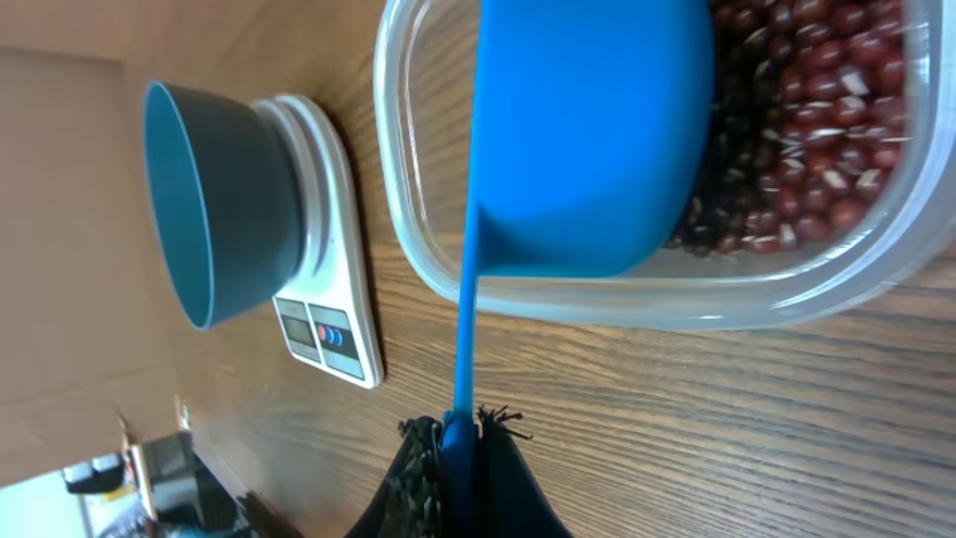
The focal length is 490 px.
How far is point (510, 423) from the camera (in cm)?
26.8
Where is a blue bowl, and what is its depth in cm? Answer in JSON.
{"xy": [224, 189], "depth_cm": 27.3}
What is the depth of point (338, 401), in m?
0.43
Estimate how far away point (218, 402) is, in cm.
78.3
